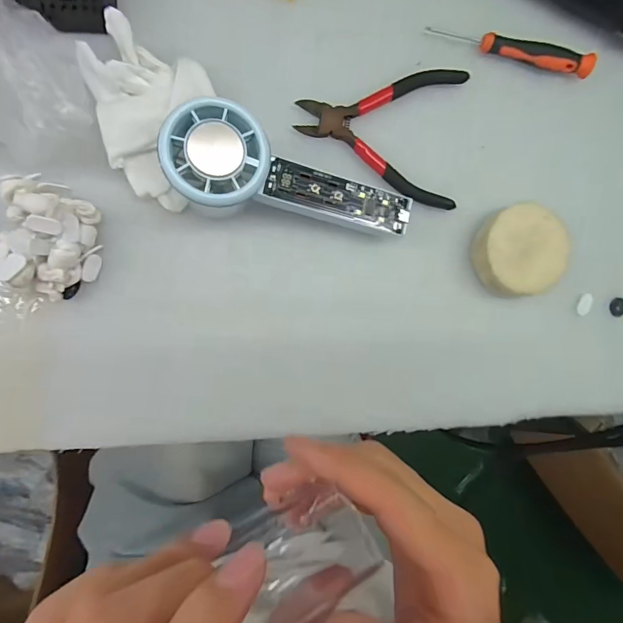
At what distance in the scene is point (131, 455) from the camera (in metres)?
0.383

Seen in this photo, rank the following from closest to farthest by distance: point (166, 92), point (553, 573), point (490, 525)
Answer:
point (166, 92)
point (553, 573)
point (490, 525)

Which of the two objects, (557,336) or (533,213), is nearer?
(533,213)

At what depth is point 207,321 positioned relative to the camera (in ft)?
0.946

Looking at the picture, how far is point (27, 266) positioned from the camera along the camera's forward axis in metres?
0.239

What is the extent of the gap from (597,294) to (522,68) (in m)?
0.179

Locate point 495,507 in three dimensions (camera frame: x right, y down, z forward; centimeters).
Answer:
(62.2, 66.1, 138.6)

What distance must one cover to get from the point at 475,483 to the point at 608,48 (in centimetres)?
142.5

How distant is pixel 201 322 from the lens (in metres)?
0.288

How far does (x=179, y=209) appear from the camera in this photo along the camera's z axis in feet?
0.887

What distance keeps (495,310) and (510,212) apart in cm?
7.1

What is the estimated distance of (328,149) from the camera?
0.283 metres

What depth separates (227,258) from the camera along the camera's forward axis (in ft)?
0.939

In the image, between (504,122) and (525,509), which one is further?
(525,509)

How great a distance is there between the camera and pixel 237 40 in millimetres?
271

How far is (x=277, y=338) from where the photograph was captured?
29.4cm

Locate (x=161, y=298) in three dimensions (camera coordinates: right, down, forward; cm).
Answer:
(-10.1, -0.9, 28.2)

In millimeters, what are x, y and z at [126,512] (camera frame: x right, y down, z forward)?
(-162, 176, 374)

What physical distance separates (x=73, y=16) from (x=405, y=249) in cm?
25.7

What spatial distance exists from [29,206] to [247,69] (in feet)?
0.526

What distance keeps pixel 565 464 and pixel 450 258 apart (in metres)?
0.796

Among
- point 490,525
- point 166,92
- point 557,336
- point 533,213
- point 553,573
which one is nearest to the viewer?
point 166,92

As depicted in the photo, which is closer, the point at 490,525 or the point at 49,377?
the point at 49,377
